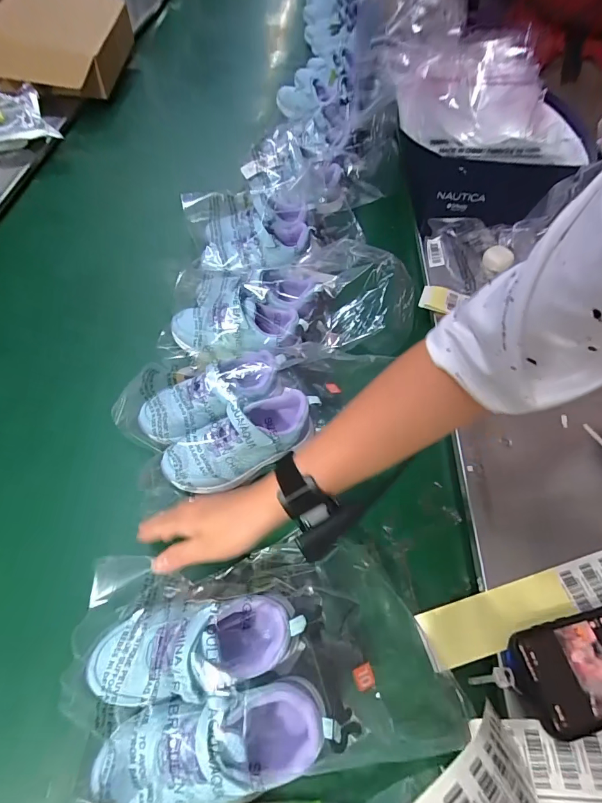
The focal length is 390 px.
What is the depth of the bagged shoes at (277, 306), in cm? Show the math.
Edge pixels: (173, 313), (415, 306)
Actual size: about 34.9 cm
Size in the image = sqrt((415 - 173)^2 + (313 - 306)^2) = 242 px
Depth = focal length * actual size / size in the image = 390 * 34.9 / 242 = 56.2 cm
